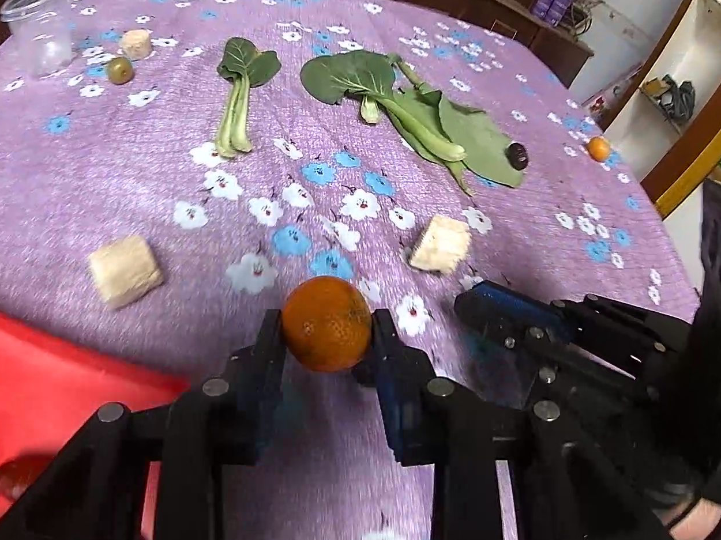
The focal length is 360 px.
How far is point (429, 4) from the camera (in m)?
1.09
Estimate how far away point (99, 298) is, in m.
0.15
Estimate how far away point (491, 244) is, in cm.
22.7
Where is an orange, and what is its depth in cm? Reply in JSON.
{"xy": [324, 316], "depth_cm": 11.8}
